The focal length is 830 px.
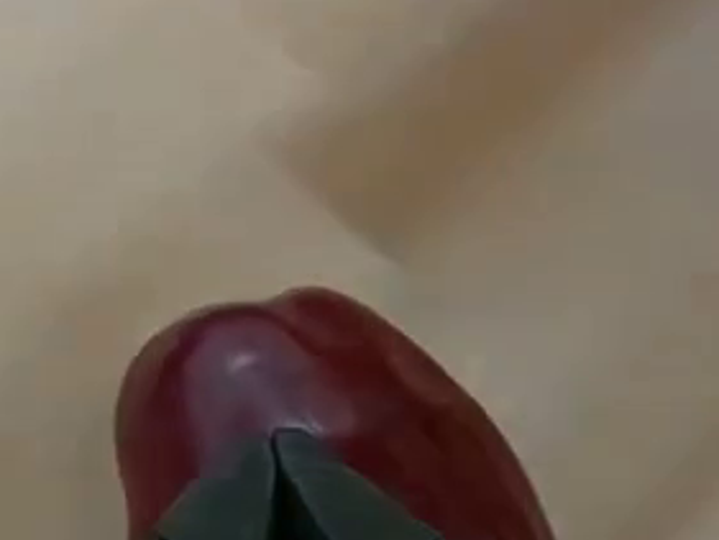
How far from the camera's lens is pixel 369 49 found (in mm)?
192

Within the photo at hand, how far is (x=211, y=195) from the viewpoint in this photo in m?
0.17

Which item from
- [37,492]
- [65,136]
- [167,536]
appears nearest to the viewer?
[167,536]

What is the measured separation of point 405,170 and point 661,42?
0.07 metres

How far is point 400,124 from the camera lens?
0.618ft

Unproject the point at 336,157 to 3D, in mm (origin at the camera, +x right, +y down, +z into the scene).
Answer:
(-6, -24, 183)

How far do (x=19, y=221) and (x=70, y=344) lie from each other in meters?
0.03

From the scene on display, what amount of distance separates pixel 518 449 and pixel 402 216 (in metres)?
0.05

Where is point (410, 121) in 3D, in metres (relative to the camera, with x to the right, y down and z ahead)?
(0.010, -0.032, 0.189)

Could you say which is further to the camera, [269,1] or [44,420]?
[269,1]

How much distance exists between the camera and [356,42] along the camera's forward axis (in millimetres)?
192

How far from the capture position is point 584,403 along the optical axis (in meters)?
0.18

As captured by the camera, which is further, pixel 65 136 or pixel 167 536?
pixel 65 136

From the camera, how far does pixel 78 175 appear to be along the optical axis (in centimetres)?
16.9

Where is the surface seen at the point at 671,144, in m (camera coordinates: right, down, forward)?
(0.067, -0.027, 0.201)

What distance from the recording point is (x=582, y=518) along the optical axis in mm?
171

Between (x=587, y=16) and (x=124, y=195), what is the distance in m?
0.11

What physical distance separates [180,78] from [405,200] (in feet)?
0.18

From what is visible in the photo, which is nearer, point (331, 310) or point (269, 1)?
point (331, 310)

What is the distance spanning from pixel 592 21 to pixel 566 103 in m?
0.02

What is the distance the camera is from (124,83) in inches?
6.98

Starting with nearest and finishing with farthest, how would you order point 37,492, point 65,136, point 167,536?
point 167,536
point 37,492
point 65,136

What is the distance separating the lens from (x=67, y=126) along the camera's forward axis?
172 millimetres
